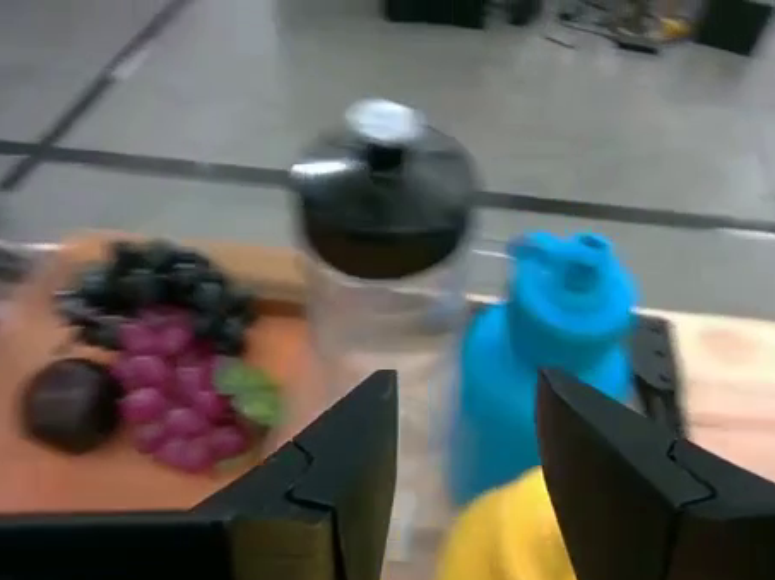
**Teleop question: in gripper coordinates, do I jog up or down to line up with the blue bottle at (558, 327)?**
down

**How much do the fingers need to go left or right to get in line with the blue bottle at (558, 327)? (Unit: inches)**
right by 1.4 inches

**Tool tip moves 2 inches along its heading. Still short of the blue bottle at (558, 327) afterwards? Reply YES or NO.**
YES

